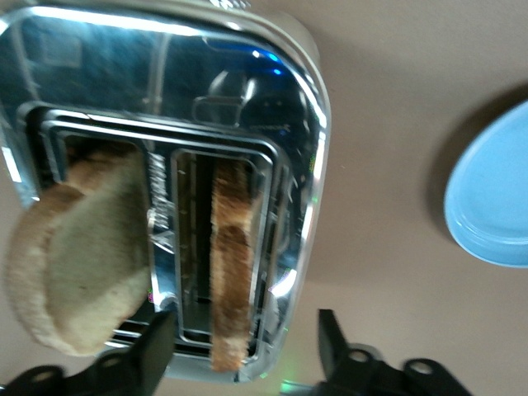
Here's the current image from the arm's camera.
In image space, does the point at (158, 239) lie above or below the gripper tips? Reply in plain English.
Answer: In the picture, the point at (158, 239) is above the gripper tips.
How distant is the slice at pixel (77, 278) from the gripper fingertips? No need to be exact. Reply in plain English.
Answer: roughly 0.08 m
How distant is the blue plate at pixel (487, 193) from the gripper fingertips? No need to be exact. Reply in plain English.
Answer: roughly 0.30 m
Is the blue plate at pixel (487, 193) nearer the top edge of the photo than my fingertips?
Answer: yes
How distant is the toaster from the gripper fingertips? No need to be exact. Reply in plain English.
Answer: roughly 0.12 m
